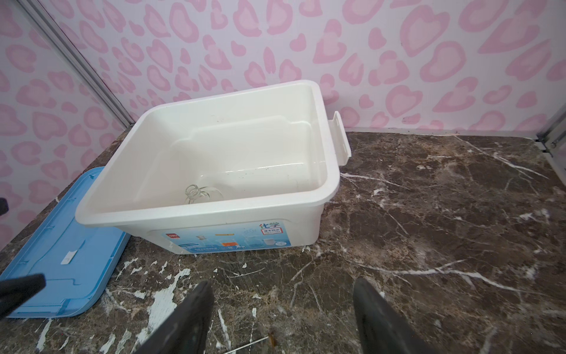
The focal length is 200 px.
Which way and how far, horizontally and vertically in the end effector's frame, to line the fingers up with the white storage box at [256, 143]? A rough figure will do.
It's 5 centimetres to the left and 4 centimetres down in the gripper's frame.
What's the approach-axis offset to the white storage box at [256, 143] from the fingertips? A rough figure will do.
Approximately 35 centimetres.
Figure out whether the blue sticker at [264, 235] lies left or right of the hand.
That's left.
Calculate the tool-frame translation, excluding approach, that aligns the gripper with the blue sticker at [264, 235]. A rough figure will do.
The sideways and vertical offset from the gripper's axis to the blue sticker at [264, 235] is 2 centimetres to the left and 12 centimetres down.
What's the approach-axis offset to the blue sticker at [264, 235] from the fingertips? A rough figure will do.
17 centimetres in the pointing direction.
